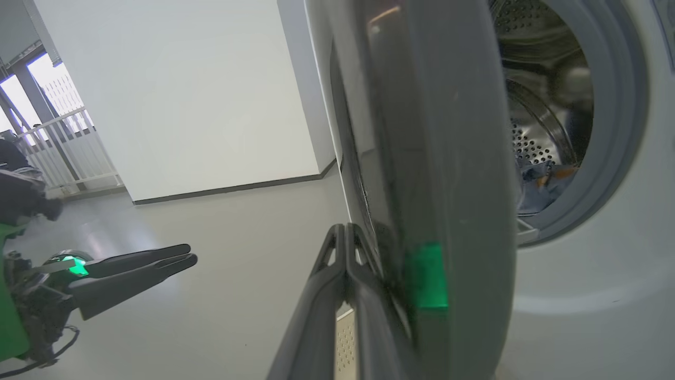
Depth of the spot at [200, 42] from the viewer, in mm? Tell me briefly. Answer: Approximately 1427 mm.
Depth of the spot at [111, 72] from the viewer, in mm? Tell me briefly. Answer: Approximately 1646 mm.
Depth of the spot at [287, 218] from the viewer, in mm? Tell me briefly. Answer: Approximately 1192 mm.
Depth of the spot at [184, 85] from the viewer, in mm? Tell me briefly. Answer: Approximately 1552 mm.
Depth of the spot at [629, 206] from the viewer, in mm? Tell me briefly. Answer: Approximately 194 mm.
